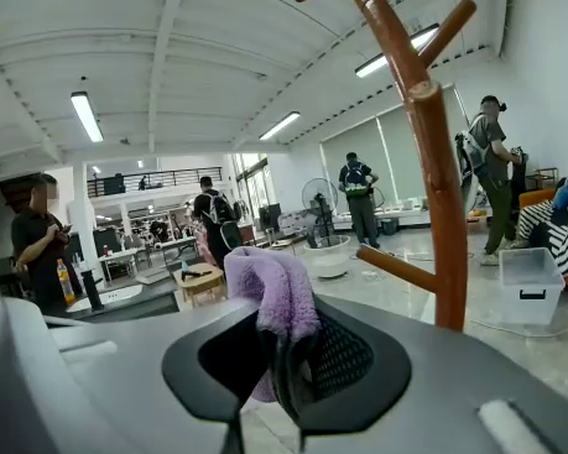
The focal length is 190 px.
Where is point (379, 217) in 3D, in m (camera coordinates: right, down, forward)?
(2.002, -0.178, 3.653)

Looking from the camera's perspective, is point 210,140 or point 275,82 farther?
point 210,140

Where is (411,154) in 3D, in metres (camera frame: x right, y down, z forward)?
(2.526, -1.395, 3.050)

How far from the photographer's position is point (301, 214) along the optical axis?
5207mm

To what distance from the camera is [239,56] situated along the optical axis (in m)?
1.634

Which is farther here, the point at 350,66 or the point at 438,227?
the point at 350,66

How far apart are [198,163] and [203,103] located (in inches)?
99.91

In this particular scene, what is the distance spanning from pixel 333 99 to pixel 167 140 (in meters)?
3.511

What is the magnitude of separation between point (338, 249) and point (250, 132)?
2986mm

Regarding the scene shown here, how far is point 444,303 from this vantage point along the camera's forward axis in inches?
5.79

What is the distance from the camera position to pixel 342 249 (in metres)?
2.253

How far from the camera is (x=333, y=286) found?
208.6 centimetres

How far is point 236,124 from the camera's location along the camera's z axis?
3420 millimetres

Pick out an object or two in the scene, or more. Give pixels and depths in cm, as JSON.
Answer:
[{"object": "pole", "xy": [441, 204], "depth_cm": 13.3}]

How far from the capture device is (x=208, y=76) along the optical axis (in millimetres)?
1852

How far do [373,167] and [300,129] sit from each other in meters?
2.094

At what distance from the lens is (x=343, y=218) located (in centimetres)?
462.8

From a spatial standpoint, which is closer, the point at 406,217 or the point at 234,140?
the point at 406,217
